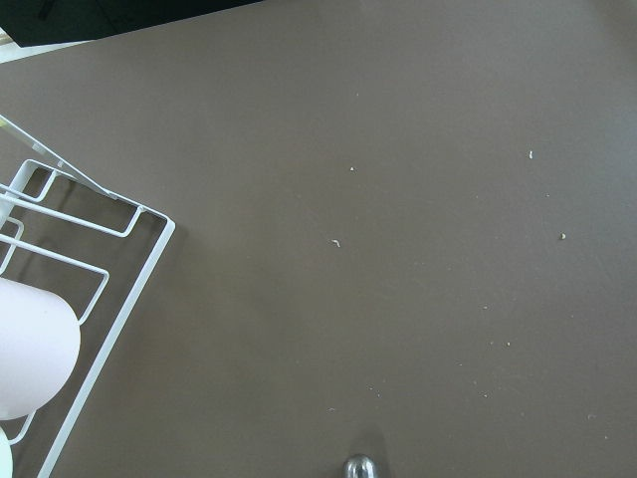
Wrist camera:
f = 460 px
How far is the surface at <293, 439> from me, looking through this camera in metres?
Answer: 0.33 meters
Compute the depth of the surface at <262, 456> in camera coordinates. (in metres)
Answer: 0.33 meters
Is it the surface at <23, 345> or the surface at <261, 436> that's farther from the camera?
Answer: the surface at <261, 436>
How far does the camera sit from the surface at <50, 320> in metres?
Answer: 0.26 meters
The surface at <524, 158> — depth in metres?
Answer: 0.38 meters
Depth reading at the surface at <242, 256> in metres?
Answer: 0.36 meters
Compute the norm of the vector from the surface at <524, 158> to the surface at <262, 456>. (in metres)
Answer: 0.31 meters
Give an estimate of the distance between the surface at <293, 439> and the surface at <261, 436>. (in metres)
Answer: 0.02 meters
